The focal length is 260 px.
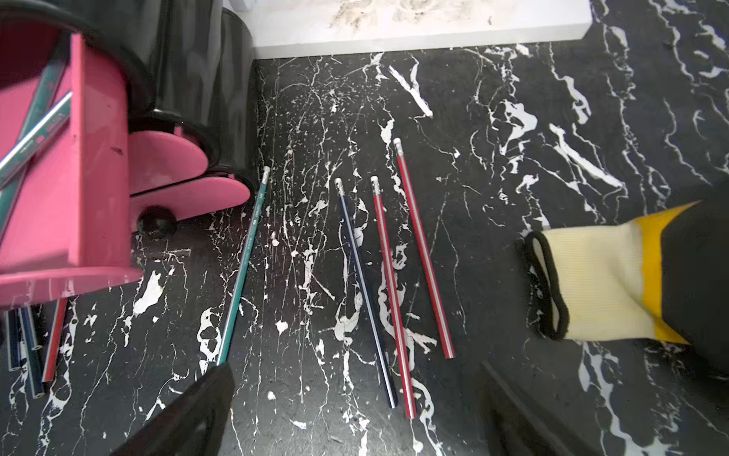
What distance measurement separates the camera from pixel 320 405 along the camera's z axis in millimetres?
202

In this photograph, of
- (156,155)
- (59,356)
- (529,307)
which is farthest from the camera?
(59,356)

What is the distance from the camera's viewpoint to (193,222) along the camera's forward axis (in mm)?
271

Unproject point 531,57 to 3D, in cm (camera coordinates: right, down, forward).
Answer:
(17.2, -16.3, 27.4)

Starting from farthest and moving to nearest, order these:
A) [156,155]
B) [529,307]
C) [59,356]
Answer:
[59,356], [529,307], [156,155]

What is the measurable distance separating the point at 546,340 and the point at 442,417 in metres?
0.094

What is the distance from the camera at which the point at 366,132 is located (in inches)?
10.81

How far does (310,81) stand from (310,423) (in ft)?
1.073

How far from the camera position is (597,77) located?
25.6 centimetres

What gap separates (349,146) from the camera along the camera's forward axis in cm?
27.2

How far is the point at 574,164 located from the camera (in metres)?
0.234

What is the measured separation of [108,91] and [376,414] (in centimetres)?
25.2

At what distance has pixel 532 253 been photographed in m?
0.213

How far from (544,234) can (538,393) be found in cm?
10.8

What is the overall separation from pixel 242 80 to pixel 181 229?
0.160m

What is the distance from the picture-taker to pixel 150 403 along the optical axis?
22.0 cm

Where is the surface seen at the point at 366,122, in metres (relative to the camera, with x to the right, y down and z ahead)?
(0.001, -0.106, 0.278)

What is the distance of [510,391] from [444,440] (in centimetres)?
13.8

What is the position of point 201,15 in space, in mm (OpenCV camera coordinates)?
(-138, -168, 214)

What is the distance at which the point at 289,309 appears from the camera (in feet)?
0.750

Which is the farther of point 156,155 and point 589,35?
point 589,35

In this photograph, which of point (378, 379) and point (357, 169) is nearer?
point (378, 379)
